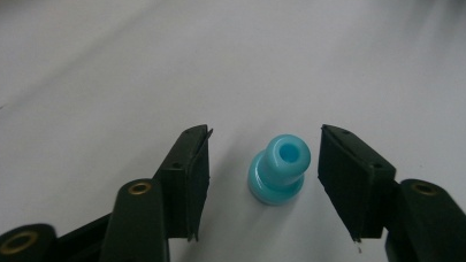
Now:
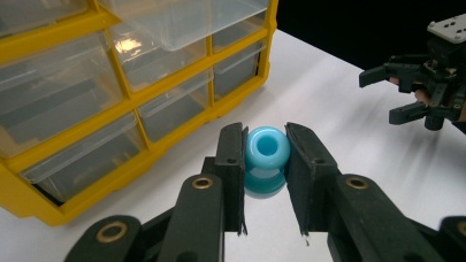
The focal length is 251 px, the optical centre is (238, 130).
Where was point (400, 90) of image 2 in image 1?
out of view
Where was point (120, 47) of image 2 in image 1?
out of view
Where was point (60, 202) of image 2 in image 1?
out of view
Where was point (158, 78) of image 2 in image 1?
out of view
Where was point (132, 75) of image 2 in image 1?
out of view
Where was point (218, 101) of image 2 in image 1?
out of view
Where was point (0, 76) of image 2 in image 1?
out of view
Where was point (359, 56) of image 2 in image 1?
out of view
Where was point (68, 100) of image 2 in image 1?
out of view
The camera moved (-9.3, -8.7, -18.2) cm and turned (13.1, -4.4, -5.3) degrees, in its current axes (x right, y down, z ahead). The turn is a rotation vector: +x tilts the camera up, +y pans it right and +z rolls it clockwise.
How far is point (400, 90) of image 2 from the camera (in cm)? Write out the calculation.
Same point in image 1: out of view, so can't triangulate
Depth by eye ≈ 39.7 cm
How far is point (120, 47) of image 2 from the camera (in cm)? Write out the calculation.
Same point in image 1: out of view, so can't triangulate
Depth by eye ≈ 23.2 cm
